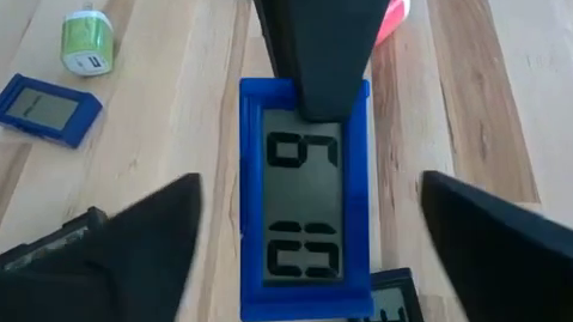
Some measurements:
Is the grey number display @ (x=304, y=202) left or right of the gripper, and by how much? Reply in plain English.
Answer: Something like 0.5 cm to the left.
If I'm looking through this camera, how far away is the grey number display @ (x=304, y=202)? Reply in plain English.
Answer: 9.4 cm from the camera.
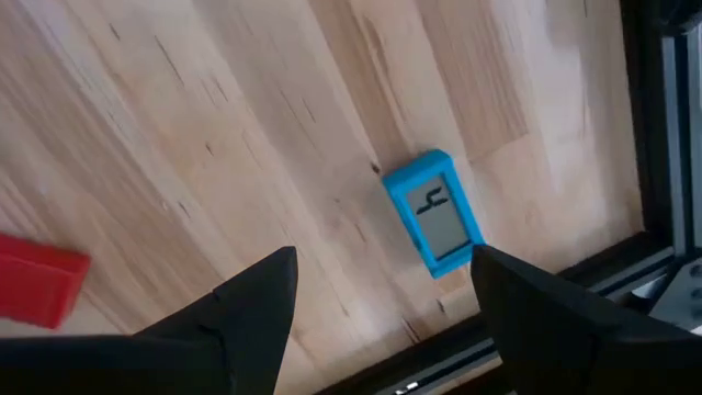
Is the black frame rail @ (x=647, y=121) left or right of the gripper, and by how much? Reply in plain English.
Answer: Something like 14.6 cm to the right.
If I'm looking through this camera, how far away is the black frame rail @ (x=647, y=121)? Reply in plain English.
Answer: 19.1 cm from the camera.
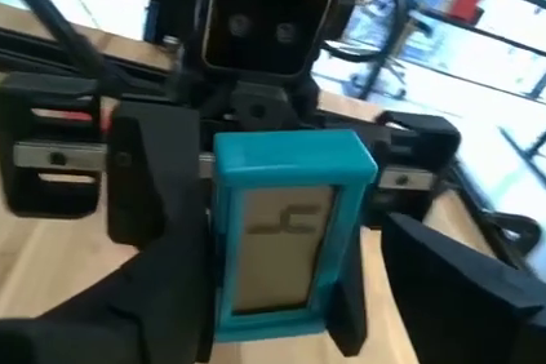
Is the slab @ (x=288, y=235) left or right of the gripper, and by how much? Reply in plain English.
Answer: Something like 0.5 cm to the left.
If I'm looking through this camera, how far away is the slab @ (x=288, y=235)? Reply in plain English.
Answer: 10.0 cm from the camera.
